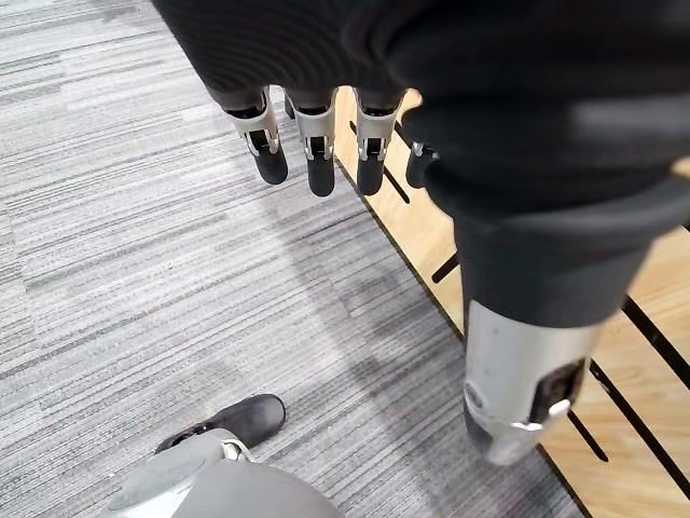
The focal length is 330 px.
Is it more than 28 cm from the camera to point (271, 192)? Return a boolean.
true
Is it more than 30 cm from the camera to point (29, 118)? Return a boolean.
true
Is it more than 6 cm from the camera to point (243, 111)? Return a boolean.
true
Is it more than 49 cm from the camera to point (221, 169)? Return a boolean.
true
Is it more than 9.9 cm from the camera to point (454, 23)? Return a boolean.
false
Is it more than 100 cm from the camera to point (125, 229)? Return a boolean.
false
